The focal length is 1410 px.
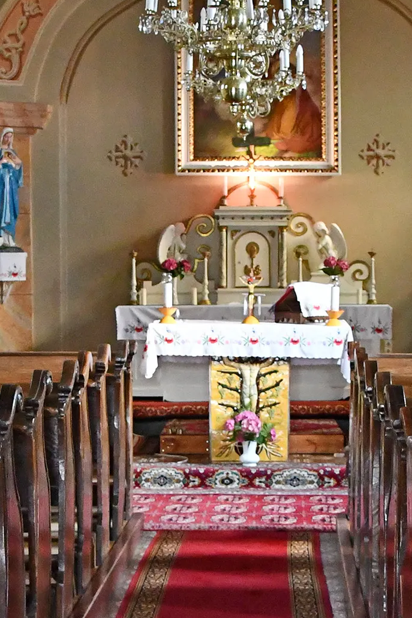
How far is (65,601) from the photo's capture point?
5255mm

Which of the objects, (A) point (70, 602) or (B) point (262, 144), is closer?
(A) point (70, 602)

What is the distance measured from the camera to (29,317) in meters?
14.3

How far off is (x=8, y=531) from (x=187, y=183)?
36.2 feet

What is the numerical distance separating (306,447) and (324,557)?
3269 mm

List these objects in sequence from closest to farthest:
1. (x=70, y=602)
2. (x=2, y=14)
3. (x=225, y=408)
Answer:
1. (x=70, y=602)
2. (x=225, y=408)
3. (x=2, y=14)

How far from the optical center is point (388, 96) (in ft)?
48.7

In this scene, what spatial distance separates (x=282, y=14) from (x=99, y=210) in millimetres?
5149

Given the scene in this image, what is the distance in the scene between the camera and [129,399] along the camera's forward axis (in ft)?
26.0

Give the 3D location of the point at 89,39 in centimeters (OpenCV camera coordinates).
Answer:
(-121, -278, 1491)

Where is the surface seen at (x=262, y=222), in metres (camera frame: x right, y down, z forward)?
(0.57, -0.86, 14.43)

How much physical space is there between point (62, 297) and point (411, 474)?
38.0 ft

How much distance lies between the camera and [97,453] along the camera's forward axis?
21.5 feet

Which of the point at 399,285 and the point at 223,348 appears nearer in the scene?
the point at 223,348

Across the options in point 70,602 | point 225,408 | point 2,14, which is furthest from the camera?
point 2,14

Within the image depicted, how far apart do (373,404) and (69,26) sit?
976 cm

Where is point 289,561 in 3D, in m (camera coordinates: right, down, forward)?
(0.41, 1.23, 6.81)

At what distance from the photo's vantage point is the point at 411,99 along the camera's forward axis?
14.8 meters

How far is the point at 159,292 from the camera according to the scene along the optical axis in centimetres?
1450

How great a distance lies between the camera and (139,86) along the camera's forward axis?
49.2ft

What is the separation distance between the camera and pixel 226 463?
9417 millimetres

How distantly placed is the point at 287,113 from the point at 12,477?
11002 mm

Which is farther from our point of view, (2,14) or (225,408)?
(2,14)
